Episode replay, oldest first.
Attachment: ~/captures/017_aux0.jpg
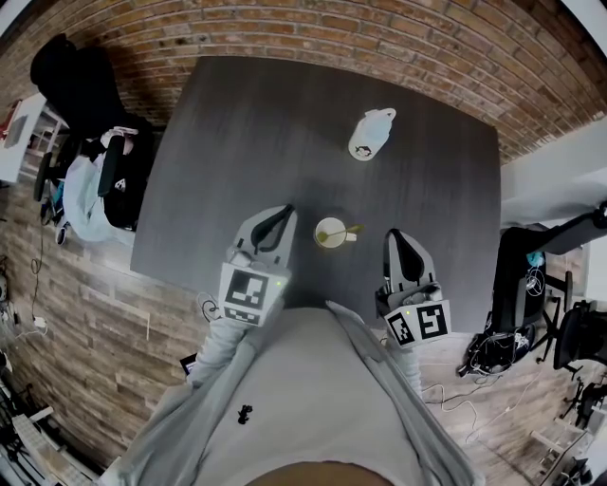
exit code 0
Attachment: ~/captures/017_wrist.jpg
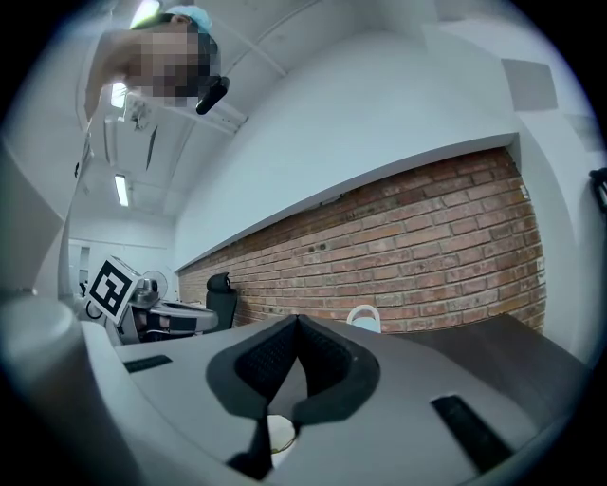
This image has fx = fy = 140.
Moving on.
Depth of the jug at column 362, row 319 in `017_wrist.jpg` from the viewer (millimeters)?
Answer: 308
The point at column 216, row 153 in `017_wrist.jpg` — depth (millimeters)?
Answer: 1691
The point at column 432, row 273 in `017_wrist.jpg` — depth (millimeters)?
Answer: 436
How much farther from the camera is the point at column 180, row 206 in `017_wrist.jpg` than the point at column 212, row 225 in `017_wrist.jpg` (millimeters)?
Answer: 1711
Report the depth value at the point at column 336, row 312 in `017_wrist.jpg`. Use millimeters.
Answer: 655
